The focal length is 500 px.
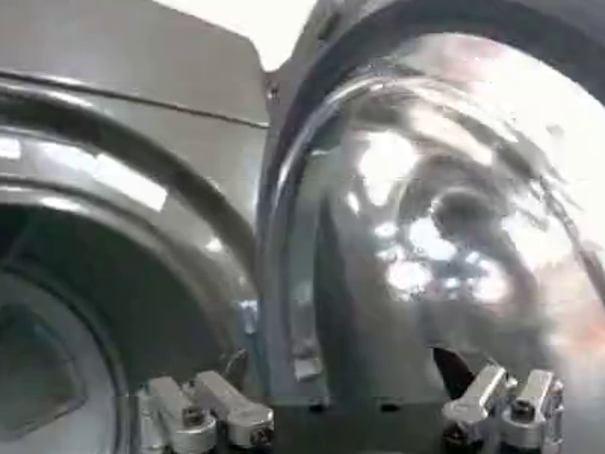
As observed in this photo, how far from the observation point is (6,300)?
0.44 metres

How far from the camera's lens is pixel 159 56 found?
1.906ft

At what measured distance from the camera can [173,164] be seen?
21.14 inches

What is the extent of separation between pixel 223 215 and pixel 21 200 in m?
0.20

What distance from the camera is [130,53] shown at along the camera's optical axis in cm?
55.5

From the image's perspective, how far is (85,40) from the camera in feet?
1.72

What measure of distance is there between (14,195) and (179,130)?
188 mm

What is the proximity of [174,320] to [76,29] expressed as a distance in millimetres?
310

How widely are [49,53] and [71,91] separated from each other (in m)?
0.04

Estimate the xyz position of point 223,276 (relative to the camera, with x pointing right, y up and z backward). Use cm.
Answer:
(-8.4, -5.3, -53.7)

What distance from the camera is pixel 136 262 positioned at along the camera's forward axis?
49.7cm

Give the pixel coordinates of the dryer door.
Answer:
[489,247]

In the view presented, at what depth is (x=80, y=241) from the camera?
47.1 cm

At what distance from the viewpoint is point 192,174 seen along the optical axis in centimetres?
55.1

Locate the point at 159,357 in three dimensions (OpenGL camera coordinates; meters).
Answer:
(-0.146, -0.134, -0.512)
